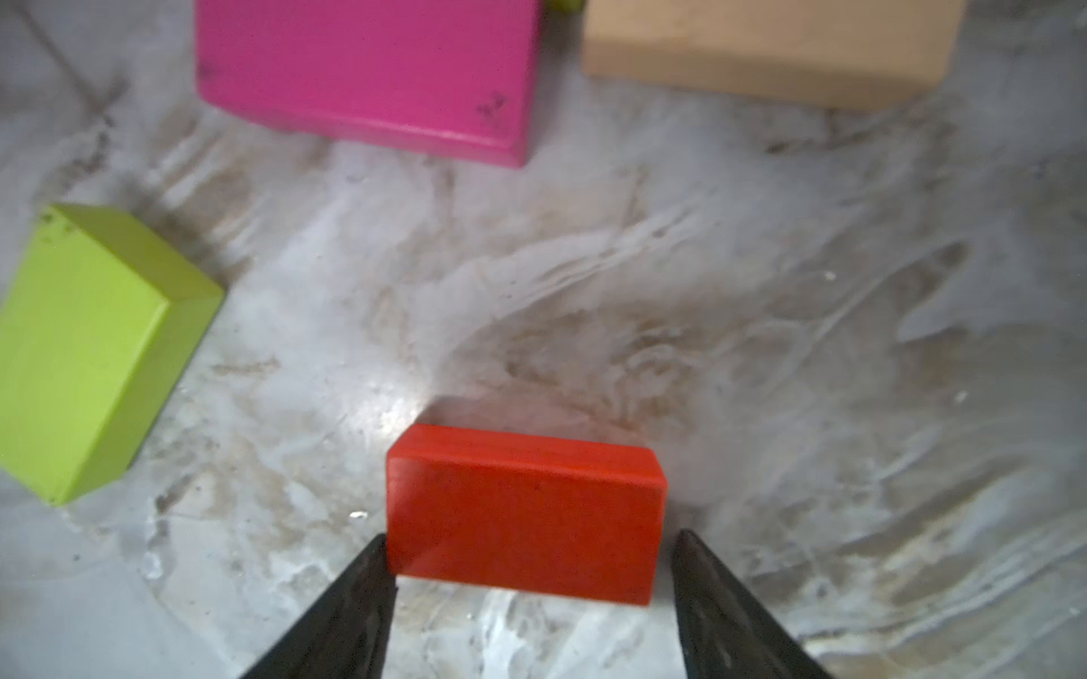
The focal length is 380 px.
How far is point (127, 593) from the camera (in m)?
0.11
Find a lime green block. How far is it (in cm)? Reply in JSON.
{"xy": [107, 309], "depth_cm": 7.9}
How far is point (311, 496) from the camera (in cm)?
10.1
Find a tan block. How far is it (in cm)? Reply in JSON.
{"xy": [858, 55], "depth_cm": 6.2}
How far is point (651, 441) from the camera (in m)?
0.09
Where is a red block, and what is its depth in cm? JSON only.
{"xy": [511, 510], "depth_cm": 8.1}
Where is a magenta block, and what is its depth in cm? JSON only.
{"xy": [405, 74], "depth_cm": 6.6}
